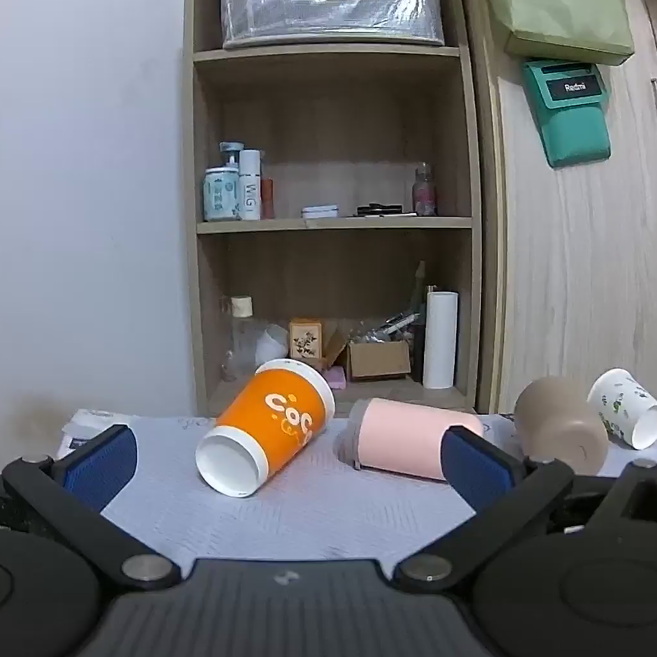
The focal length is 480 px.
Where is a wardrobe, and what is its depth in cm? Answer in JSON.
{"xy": [612, 277], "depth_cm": 67.1}
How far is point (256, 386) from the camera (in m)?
0.431
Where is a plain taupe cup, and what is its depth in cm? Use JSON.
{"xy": [555, 421], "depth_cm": 32.9}
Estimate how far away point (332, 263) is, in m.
1.043
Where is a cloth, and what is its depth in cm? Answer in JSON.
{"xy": [317, 510], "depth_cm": 34.8}
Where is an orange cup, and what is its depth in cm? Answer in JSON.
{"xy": [286, 404], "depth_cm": 40.9}
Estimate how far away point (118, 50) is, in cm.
105.7
